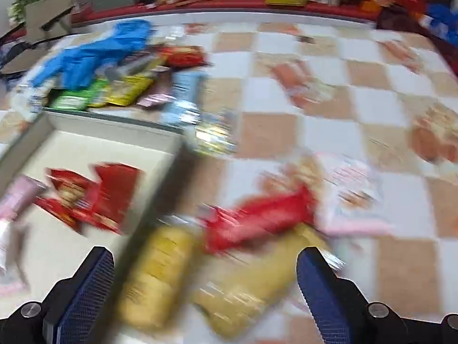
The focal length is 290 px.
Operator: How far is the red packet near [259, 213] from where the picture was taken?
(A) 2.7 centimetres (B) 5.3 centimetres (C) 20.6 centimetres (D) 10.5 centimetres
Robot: C
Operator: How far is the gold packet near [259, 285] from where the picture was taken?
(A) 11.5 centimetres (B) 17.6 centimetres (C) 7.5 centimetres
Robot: B
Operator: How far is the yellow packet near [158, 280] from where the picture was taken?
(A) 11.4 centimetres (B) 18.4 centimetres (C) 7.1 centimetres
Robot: B
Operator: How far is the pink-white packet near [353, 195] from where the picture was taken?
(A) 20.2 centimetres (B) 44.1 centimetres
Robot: A
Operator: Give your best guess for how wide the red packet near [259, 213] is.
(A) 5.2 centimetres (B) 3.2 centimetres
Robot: B
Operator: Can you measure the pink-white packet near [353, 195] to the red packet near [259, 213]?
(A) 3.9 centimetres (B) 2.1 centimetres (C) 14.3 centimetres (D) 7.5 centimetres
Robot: D
